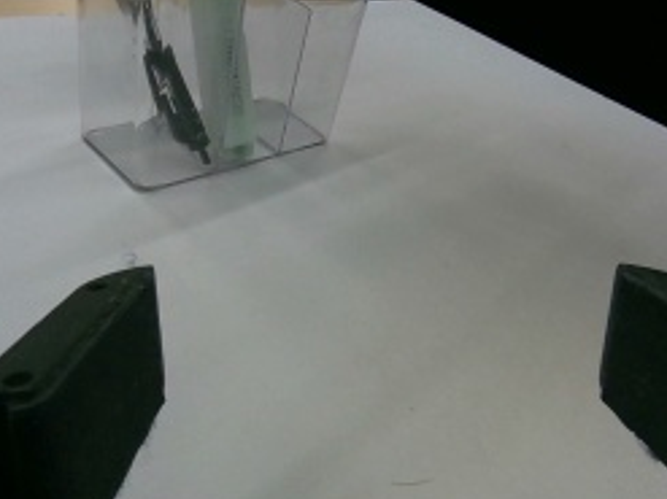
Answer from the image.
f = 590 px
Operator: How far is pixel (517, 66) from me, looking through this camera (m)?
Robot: Roughly 0.566 m.
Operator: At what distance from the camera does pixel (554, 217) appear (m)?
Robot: About 0.346 m.
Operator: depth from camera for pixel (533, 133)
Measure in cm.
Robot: 44.1 cm from the camera.
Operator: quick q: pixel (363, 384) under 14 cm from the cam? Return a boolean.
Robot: false
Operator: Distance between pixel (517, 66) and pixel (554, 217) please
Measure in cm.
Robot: approx 27.5 cm
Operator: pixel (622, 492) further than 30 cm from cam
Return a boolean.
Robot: false
